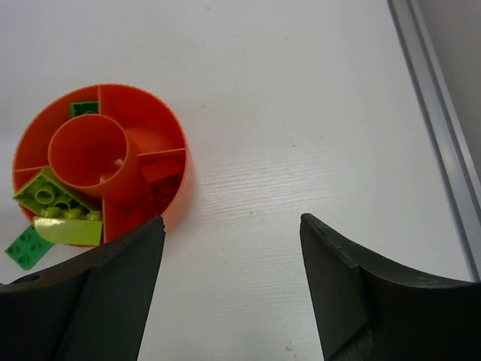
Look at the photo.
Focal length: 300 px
- finger-to-red lego seen at (161, 174) gap: 124 mm
- the bowl seen at (183, 188) distance from fingertips: 116 mm
